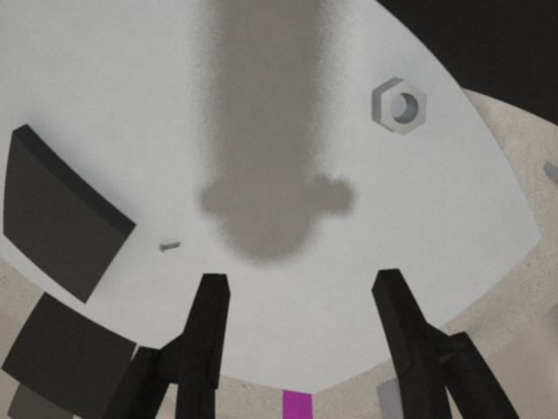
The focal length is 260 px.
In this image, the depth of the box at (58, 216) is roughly 22.2 cm.
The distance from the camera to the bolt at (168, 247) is 26.5 cm.
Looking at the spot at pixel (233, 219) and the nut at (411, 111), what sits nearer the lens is the nut at (411, 111).
